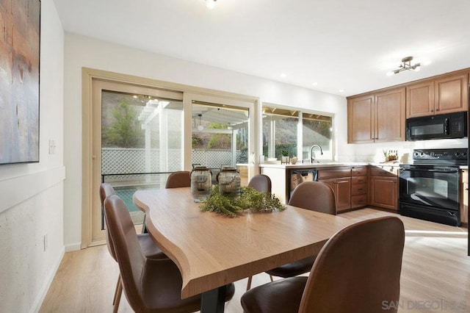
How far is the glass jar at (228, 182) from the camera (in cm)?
131.2
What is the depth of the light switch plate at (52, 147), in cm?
196.2
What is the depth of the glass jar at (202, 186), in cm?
153.1
